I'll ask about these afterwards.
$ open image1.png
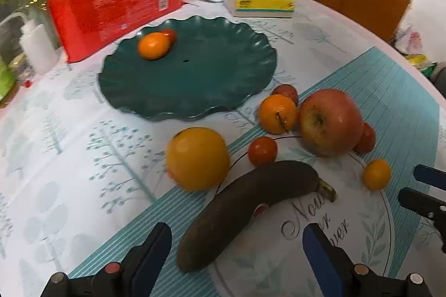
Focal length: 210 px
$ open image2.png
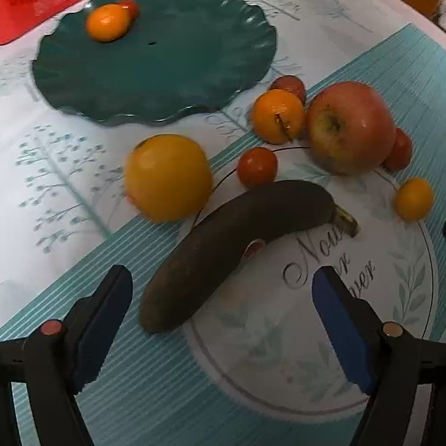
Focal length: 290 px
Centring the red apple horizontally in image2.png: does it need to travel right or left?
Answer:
Left
